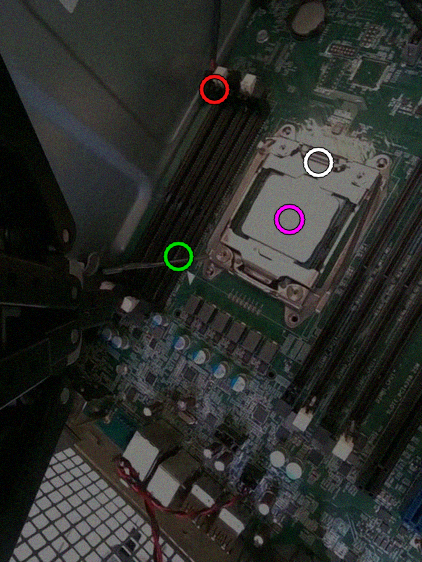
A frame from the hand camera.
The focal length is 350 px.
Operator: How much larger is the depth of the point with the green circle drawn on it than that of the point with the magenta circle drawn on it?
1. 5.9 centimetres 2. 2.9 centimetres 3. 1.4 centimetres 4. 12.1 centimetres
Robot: 2
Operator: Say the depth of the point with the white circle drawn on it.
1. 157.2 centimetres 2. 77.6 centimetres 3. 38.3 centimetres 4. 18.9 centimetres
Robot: 4
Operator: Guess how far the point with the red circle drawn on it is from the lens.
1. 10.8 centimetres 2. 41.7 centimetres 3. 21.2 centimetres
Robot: 3
